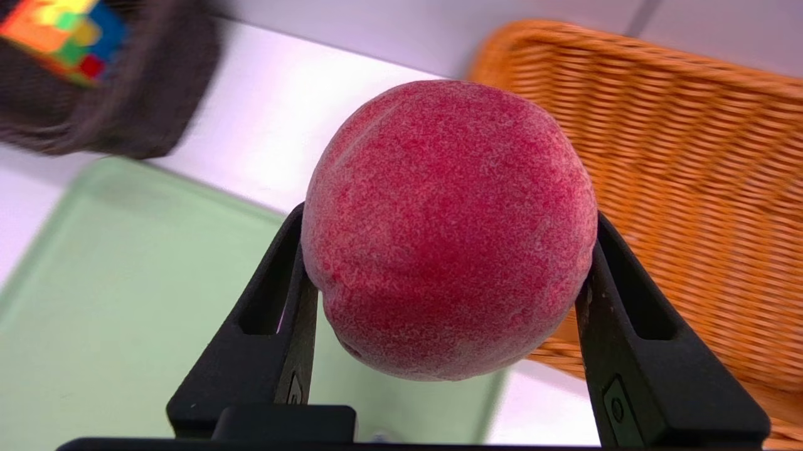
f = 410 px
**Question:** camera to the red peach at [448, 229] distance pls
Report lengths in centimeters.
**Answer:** Around 7.5 cm.

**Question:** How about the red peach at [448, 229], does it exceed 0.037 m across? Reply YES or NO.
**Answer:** YES

